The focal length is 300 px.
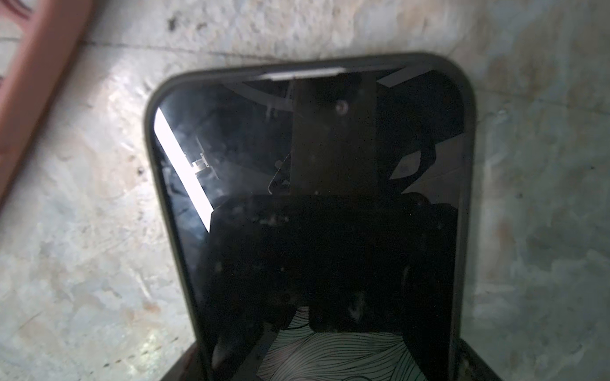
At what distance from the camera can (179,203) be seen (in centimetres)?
7.5

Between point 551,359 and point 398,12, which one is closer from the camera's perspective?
point 398,12

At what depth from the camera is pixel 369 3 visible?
0.067 meters

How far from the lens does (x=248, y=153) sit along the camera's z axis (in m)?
0.071

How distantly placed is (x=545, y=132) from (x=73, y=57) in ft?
0.391

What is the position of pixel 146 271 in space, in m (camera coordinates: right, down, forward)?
(-0.046, 0.022, 0.092)

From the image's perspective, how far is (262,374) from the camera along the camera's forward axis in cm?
8.9

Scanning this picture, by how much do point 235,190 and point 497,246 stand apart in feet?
0.247

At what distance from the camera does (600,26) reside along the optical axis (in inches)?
2.56

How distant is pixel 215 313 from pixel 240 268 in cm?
1.5

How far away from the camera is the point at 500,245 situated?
83 mm

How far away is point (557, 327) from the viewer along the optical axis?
0.297 ft

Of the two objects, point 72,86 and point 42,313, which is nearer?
point 72,86

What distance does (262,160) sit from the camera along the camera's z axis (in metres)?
0.071

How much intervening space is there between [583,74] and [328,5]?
0.214ft

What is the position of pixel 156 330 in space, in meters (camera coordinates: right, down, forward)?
(-0.047, 0.041, 0.098)

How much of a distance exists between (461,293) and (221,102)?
3.18 inches

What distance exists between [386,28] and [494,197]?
5.1 cm

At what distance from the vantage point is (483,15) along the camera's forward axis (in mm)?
66

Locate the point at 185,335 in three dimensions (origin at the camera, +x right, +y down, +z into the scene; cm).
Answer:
(-3.7, 4.3, 9.8)
